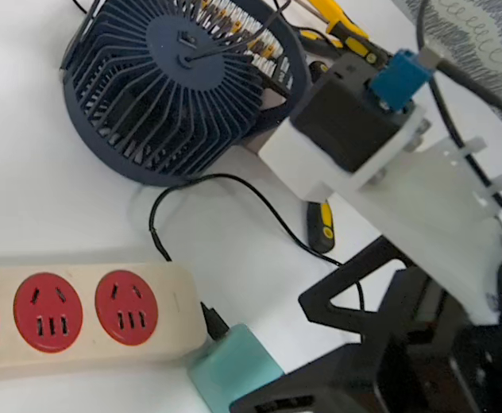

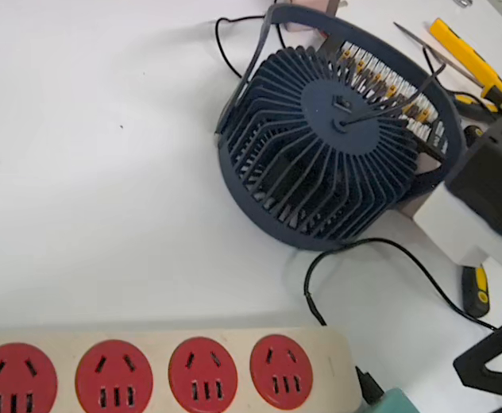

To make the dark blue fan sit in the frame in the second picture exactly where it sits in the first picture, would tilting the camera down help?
Yes.
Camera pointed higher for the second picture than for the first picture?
Yes.
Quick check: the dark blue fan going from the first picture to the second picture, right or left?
Right.
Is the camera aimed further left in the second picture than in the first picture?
Yes.
